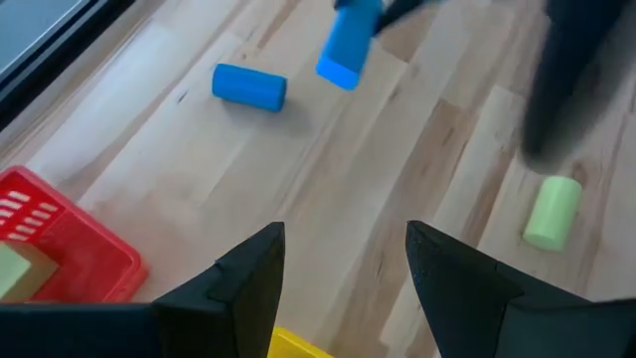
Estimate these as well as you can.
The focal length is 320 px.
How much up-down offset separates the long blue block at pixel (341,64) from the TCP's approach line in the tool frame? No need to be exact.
That's 56 mm up, gripper frame.
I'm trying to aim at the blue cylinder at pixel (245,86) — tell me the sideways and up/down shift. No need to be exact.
Roughly 76 mm to the left and 38 mm up.
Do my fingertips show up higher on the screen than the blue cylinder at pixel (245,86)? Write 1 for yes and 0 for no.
0.
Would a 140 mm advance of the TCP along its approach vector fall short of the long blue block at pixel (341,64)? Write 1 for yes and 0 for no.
0
